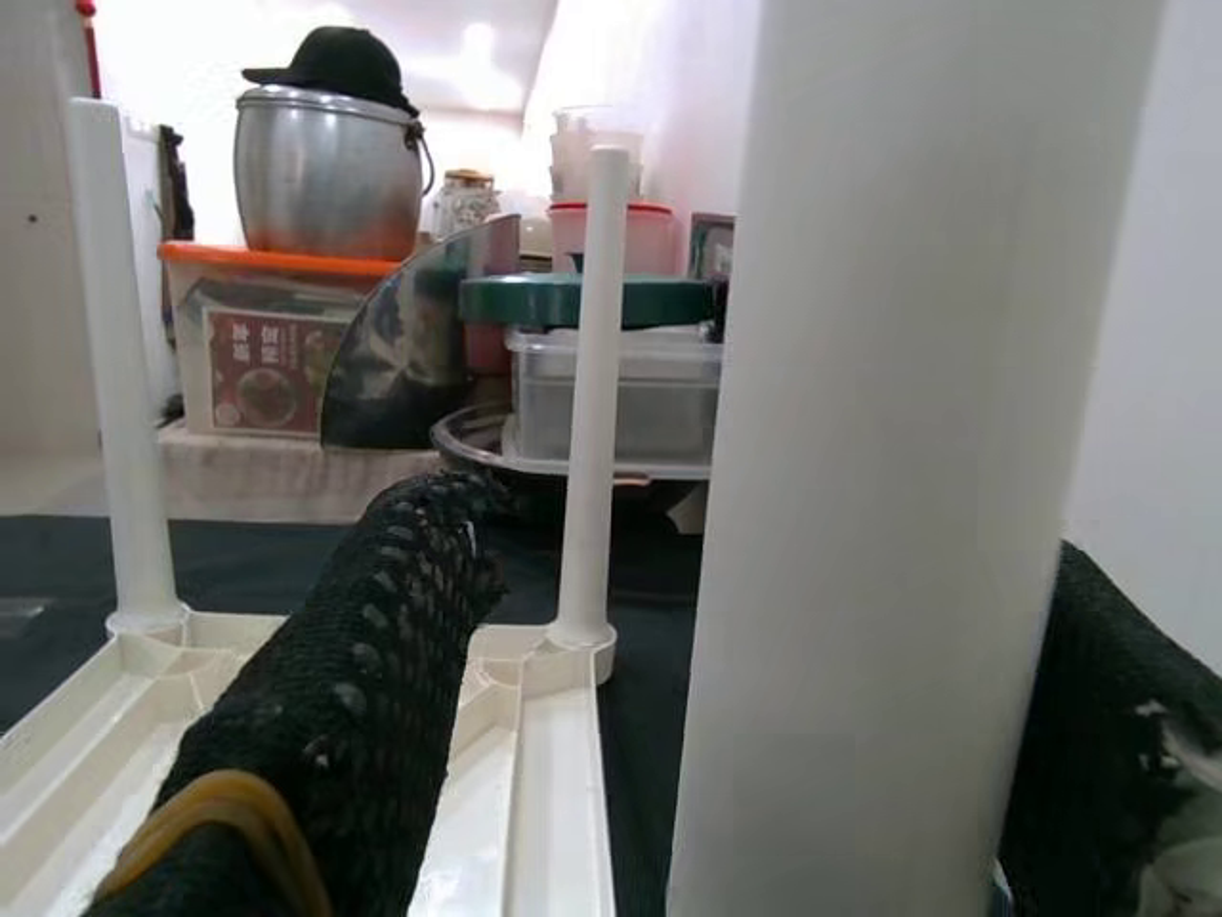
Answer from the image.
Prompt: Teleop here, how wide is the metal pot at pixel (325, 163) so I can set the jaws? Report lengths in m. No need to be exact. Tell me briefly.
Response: Maybe 0.26 meters.

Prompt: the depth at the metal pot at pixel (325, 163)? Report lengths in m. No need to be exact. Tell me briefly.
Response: 1.07 meters.

